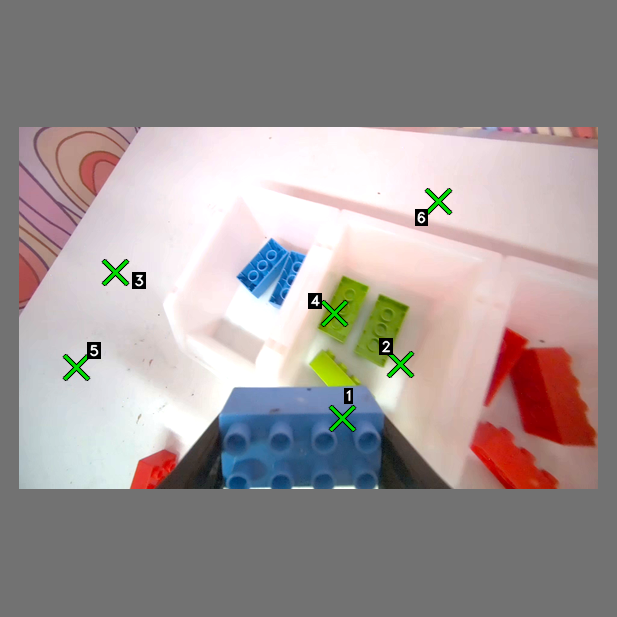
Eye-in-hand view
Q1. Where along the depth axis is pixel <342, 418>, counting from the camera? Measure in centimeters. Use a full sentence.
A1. The z-distance from the camera to pixel <342, 418> is 7.6 cm.

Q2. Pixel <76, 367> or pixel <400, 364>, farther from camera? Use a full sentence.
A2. Depth comparison of pixel <76, 367> and pixel <400, 364>: the farther is pixel <76, 367>.

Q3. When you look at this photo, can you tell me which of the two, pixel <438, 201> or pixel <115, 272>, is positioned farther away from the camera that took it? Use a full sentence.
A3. Comparing pixel <438, 201> with pixel <115, 272>, the object at greater depth is pixel <115, 272>.

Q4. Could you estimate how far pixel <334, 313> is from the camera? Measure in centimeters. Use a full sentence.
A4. By my estimate, pixel <334, 313> is 22.1 cm from the camera.

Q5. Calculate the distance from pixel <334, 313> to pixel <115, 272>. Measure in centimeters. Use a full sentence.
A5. The real-world distance between pixel <334, 313> and pixel <115, 272> is approximately 36.1 cm.

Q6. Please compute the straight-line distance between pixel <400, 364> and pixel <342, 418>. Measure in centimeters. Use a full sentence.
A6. In the real scene, pixel <400, 364> and pixel <342, 418> are separated by 15.6 cm, point to point.

